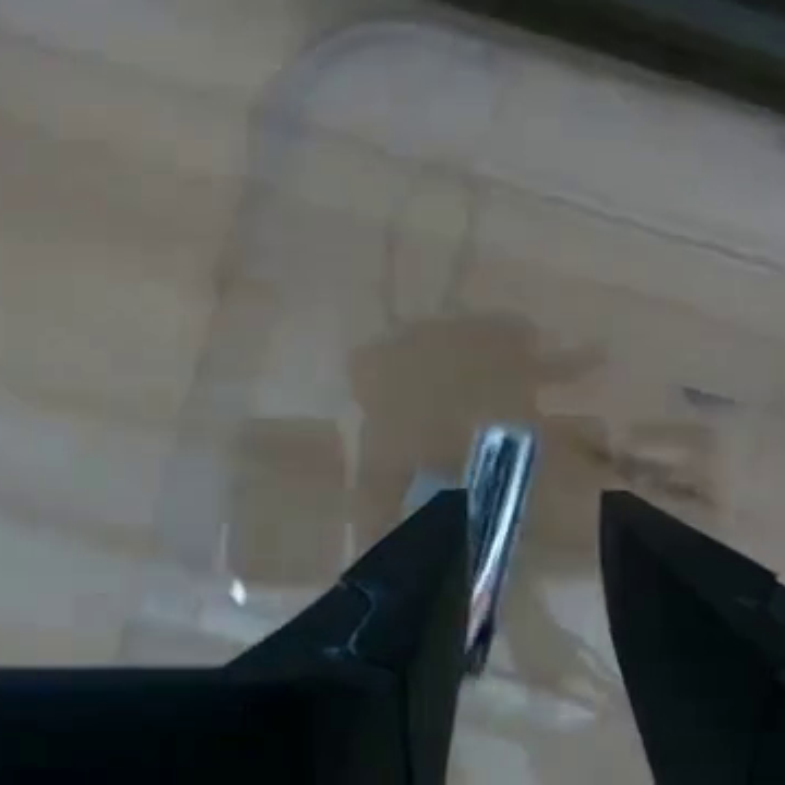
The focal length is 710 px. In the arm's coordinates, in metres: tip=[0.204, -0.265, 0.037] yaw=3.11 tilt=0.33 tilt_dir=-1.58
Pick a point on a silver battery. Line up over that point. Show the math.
Silver battery: pixel (496, 524)
Where the gripper would land: (513, 480)
Error right in the picture ≈ -0.004 m
Error up in the picture ≈ -0.008 m
Picture right, in the arm's axes = (cos(yaw), sin(yaw)) = (cos(3.11), sin(3.11)) = (-1.000, 0.032)
Picture up, in the arm's axes = (-sin(yaw), cos(yaw)) = (-0.032, -1.000)
Move = error right · picture right + error up · picture up = -0.004 · (-1.000, 0.032) + (-0.008) · (-0.032, -1.000) = (0.004, 0.008) m
New position = tip + move = (0.204, -0.265) + (0.004, 0.008) = (0.208, -0.257) m
Distance to move = √(0.004² + 0.008²) = 0.009 m
Lined up to begin with (within 0.02 m)? 0.009 < 0.02, so yes
